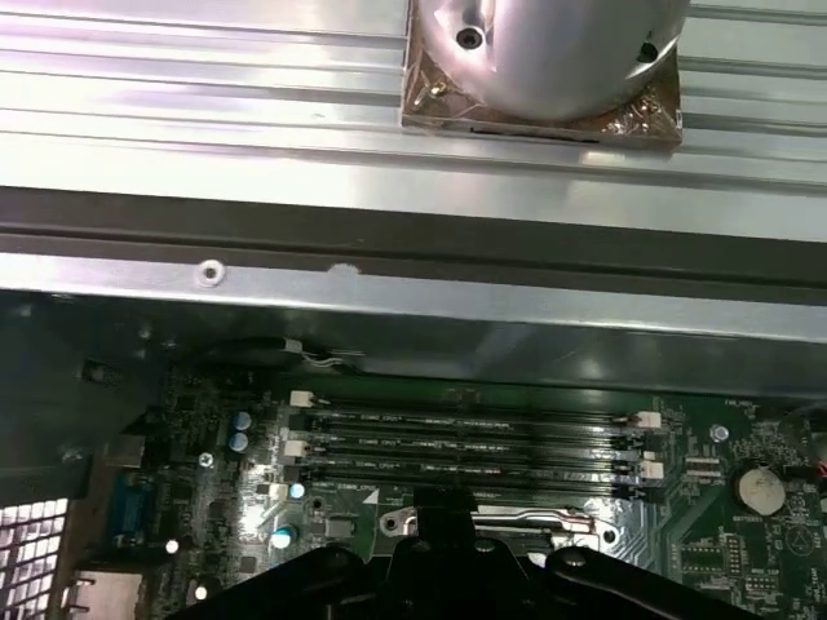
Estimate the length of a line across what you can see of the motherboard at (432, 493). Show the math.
True span ≈ 30.9 cm
Edge pixels: (115, 493), (818, 494)
Span in pixels = √((818 - 115)² + (494 - 493)²) = 703 px
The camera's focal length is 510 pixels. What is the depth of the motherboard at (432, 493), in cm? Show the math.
Distance from the camera = focal length × true span / span in pixels = 510 × 30.9 / 703 = 22.4 cm
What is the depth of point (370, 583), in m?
0.106
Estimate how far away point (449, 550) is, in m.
0.115
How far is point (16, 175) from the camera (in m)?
0.268
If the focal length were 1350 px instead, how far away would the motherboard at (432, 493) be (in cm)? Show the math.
Distance from the camera = focal length × true span / span in pixels = 1350 × 30.9 / 703 = 59.3 cm
